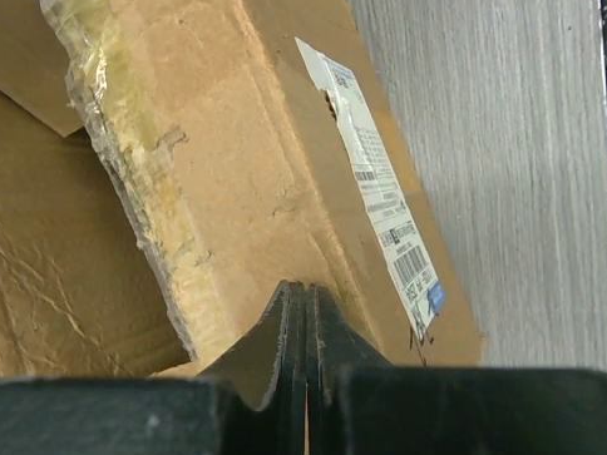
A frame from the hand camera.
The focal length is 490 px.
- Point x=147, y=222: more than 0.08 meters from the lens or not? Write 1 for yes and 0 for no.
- 1
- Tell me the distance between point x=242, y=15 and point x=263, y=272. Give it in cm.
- About 7.7 centimeters.
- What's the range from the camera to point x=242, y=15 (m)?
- About 0.147 meters.
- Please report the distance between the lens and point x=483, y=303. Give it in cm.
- About 29.6 centimeters.
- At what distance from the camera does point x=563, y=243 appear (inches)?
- About 10.9 inches.
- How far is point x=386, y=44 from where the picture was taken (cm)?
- About 30.5 centimeters.
